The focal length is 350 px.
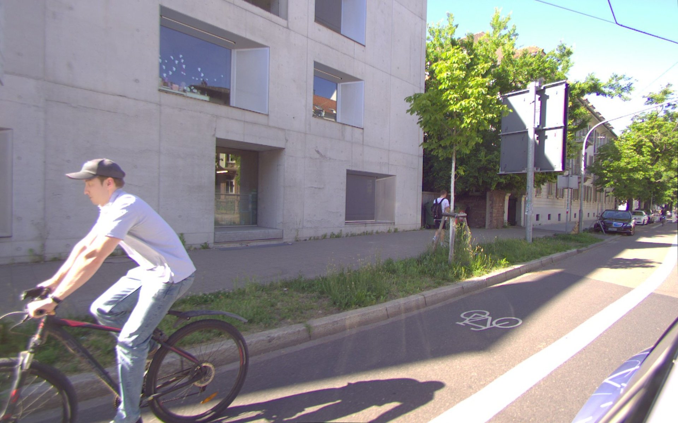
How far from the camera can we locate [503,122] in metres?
14.4

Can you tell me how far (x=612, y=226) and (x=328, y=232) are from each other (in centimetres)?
1869

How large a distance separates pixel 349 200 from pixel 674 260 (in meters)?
10.3

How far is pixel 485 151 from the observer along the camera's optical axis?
59.3 ft

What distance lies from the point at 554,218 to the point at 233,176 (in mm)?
25792

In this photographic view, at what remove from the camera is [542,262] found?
30.9 feet

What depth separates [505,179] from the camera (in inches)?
680

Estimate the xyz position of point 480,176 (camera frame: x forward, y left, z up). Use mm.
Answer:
(17893, -7476, 1551)

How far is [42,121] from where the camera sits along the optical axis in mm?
7419

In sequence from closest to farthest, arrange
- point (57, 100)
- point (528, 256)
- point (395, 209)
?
1. point (57, 100)
2. point (528, 256)
3. point (395, 209)

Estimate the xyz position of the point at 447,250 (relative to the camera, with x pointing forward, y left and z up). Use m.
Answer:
(8.55, -2.75, -1.00)

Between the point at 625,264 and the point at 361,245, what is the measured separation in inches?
286

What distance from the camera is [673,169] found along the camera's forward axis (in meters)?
40.3

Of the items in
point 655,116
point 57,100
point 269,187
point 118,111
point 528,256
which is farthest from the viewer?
point 655,116

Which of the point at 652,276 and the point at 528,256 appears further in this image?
the point at 528,256

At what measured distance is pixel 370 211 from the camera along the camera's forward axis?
15.3m

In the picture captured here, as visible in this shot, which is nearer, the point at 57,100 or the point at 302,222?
the point at 57,100

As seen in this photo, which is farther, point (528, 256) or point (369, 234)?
point (369, 234)

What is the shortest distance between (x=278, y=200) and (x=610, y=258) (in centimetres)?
1051

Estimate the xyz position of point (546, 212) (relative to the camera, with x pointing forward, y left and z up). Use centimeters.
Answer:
(2652, -1606, -39)

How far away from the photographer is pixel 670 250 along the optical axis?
12.9 meters

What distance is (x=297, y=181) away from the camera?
478 inches

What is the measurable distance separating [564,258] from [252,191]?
10.6m
